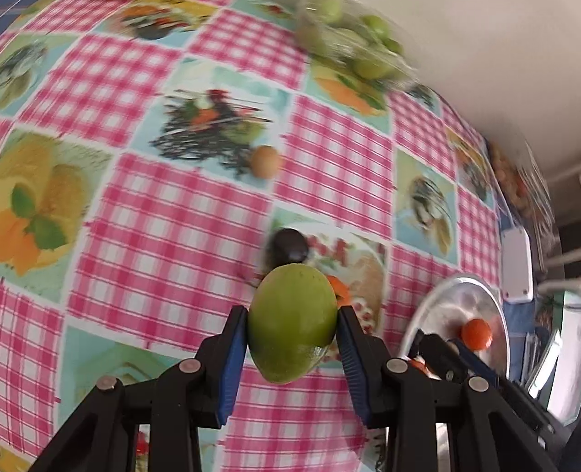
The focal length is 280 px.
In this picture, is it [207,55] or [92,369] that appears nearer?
[92,369]

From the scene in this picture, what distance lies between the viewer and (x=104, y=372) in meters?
0.14

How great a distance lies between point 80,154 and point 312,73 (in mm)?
252

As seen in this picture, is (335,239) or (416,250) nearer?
(335,239)

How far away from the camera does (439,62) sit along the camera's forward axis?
0.36m

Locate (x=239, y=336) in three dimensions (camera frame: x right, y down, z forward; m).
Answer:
(-0.019, 0.039, 0.102)

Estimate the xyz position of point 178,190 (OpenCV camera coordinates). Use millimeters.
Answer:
(-81, -34, 191)

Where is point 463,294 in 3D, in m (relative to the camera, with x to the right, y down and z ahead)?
(0.197, 0.065, 0.270)

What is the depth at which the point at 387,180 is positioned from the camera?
0.28 m

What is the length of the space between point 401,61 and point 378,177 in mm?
167

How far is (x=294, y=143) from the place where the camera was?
24.3 cm

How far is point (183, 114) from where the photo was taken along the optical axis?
20.7cm

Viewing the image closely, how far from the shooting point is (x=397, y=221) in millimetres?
272

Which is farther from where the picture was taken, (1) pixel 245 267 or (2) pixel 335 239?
(2) pixel 335 239

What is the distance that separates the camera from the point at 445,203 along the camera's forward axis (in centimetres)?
31.8

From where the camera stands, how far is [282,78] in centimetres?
25.9

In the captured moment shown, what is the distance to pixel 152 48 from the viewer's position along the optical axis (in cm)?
20.8

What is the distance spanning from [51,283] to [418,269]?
0.32 m

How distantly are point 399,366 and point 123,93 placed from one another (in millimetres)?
266

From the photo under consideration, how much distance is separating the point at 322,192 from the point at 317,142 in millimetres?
53

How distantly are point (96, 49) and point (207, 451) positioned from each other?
14.38 inches

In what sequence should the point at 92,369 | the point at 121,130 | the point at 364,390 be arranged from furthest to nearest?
the point at 121,130 > the point at 92,369 > the point at 364,390

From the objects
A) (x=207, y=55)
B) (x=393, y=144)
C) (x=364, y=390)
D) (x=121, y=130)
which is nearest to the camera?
(x=364, y=390)
